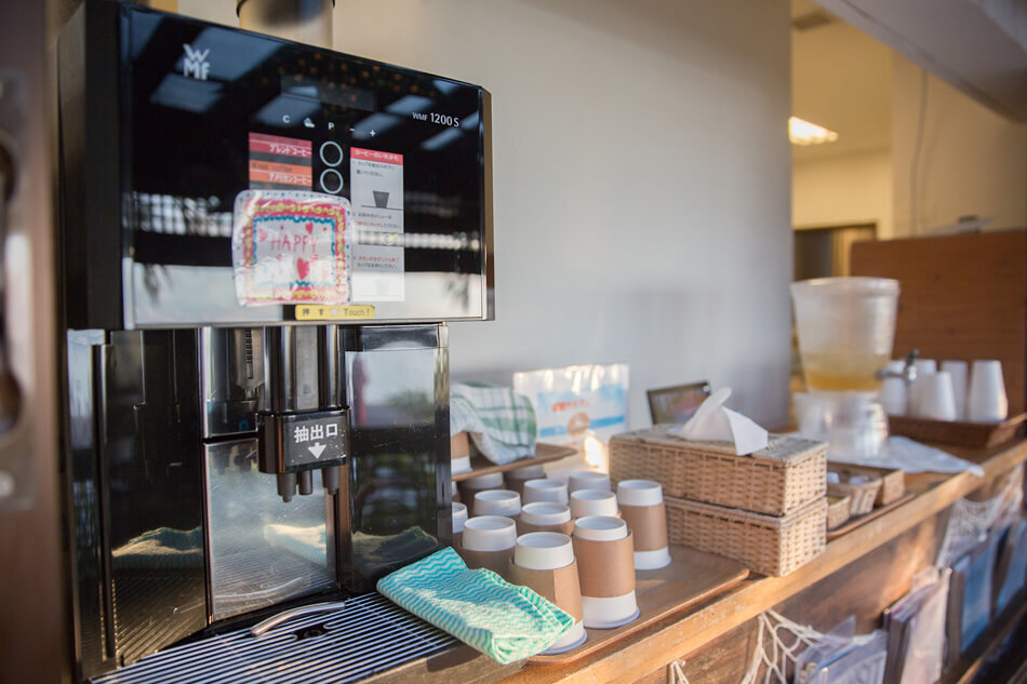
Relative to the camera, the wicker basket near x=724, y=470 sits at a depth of 115 cm.
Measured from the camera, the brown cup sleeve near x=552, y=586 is 86 cm away.
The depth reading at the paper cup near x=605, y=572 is 93 cm.
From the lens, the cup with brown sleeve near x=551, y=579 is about 86 cm away.
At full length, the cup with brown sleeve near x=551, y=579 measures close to 11 cm.
